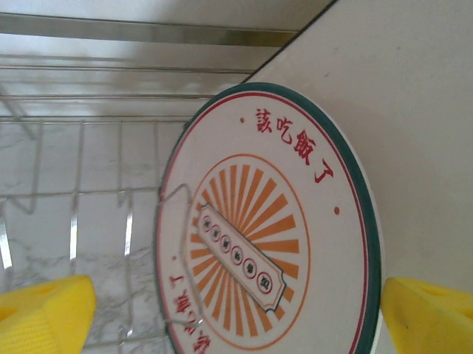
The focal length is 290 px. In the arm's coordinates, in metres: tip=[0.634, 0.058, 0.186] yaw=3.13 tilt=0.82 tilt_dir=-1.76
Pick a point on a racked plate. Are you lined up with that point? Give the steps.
Racked plate: at (295, 184)
Going straight down, the gripper lands at: (209, 291)
Offset right in the image ~ 0.032 m
Offset up in the image ~ 0.048 m
Image right, in the arm's axes = (cos(yaw), sin(yaw)) = (cos(3.13), sin(3.13)) = (-1.000, 0.012)
Image up, in the arm's axes = (-sin(yaw), cos(yaw)) = (-0.012, -1.000)
Move = offset right * image right + offset up * image up = 0.032 * (-1.000, 0.012) + 0.048 * (-0.012, -1.000) = (-0.033, -0.048) m
New position = tip + move = (0.634, 0.058) + (-0.033, -0.048) = (0.601, 0.010) m
Distance to move = sqrt((-0.033)**2 + (-0.048)**2) = 0.058 m
Lined up (within 0.02 m)? 0.058 >= 0.02, so no
